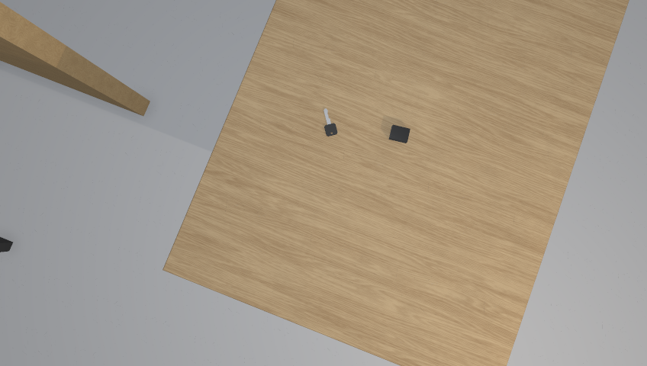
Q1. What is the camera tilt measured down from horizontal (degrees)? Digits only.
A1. 85

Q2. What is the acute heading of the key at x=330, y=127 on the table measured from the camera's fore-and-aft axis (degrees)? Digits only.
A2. 14

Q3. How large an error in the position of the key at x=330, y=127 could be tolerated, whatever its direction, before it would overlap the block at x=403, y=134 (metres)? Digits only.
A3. 0.11

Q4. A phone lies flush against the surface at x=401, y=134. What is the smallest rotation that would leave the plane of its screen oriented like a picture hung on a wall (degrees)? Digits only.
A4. 90

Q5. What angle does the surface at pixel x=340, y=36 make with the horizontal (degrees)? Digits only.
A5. 0

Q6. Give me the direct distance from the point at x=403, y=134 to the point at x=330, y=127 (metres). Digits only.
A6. 0.15

